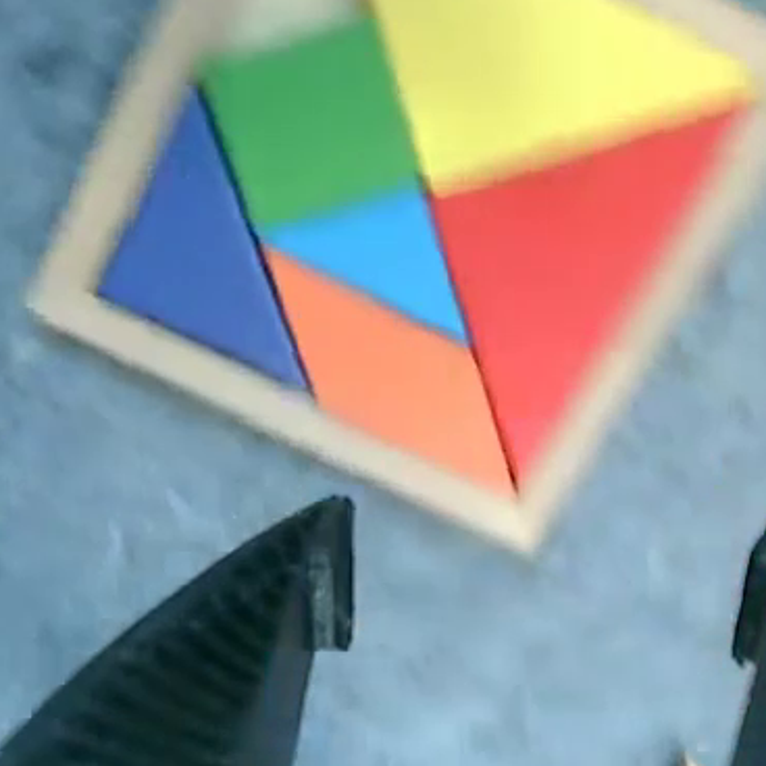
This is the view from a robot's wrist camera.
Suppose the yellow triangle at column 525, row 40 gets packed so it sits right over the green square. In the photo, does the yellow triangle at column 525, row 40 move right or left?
left

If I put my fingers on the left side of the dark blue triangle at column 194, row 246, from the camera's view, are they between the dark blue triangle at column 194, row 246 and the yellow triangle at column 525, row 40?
no

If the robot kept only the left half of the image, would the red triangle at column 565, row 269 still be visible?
no

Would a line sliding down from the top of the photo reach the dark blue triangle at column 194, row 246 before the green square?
no

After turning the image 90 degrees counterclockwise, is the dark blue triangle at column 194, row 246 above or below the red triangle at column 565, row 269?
below

